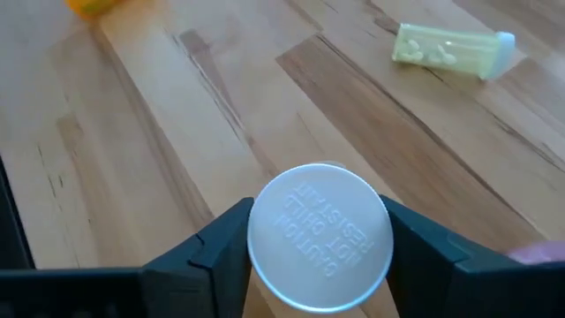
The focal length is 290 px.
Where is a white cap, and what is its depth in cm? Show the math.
Position in the image: (320, 230)
Edge pixels: (267, 184), (373, 291)
Span in pixels = √((373 - 267)² + (291 - 184)²) = 151 px
Physical span ≈ 4.4 cm
Distance from the camera = focal length × physical span / span in pixels = 290 × 4.4 / 151 = 8.5 cm
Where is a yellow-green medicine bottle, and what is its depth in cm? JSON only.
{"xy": [473, 53], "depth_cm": 16.9}
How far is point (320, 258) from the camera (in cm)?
8.4
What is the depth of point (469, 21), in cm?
19.5
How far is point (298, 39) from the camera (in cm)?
20.0
